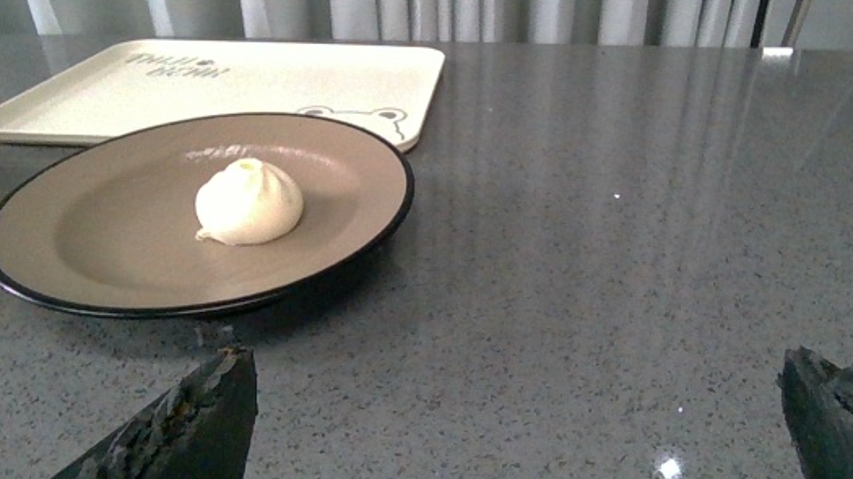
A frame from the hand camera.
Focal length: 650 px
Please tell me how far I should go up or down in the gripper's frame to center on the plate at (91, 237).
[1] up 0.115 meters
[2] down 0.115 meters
2

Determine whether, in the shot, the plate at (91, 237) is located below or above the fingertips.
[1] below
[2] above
2

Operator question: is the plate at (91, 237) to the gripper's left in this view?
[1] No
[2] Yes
2

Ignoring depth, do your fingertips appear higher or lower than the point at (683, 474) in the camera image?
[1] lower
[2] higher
2

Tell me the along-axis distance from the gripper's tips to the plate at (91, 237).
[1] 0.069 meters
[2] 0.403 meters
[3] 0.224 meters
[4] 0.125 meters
3

